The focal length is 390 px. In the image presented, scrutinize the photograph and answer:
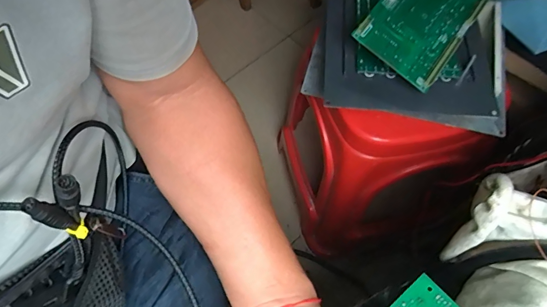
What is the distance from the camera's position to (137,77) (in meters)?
0.27

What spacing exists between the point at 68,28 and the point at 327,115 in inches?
18.98

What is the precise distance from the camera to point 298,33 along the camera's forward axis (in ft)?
3.95

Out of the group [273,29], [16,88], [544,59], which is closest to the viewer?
[16,88]

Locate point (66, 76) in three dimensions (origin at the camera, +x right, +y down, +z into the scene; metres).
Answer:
(-0.115, -0.043, 0.214)

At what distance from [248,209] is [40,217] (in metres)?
0.15

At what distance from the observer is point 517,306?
281 millimetres

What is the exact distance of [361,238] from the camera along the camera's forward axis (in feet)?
2.71

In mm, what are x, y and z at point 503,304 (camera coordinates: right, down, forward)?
(169, 110, 289)

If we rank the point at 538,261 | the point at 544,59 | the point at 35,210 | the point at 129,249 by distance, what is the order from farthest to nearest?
1. the point at 544,59
2. the point at 129,249
3. the point at 538,261
4. the point at 35,210

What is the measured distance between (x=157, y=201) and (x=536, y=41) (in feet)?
2.06

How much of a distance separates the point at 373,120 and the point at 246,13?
839mm

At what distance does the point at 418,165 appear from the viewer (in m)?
0.63

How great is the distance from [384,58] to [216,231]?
0.31 meters

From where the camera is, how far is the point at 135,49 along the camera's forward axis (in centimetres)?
23.9

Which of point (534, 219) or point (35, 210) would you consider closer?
point (35, 210)

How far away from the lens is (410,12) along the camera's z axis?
1.646ft

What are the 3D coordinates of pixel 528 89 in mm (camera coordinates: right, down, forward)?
(442, -113, 664)

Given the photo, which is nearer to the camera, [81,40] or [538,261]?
[81,40]

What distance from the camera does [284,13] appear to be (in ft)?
4.21

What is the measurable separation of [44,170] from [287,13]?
45.11 inches

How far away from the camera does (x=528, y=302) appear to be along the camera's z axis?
278mm

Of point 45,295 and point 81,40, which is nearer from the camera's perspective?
point 81,40
